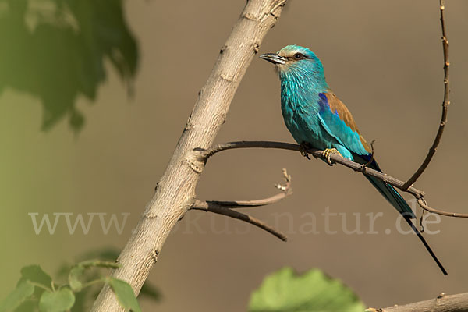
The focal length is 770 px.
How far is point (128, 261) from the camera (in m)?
0.84
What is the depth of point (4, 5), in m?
0.78
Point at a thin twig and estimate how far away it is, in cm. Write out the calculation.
Position in the image: (248, 203)
Edge pixels: (190, 208), (292, 193)
Span in the image = √((292 − 190)² + (208 − 193)²) = 103 px
Actual span ≈ 12.2 cm
Distance = focal length × actual span ÷ span in the image = 770 × 12.2 ÷ 103 = 91.2 cm
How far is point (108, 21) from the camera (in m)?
0.82
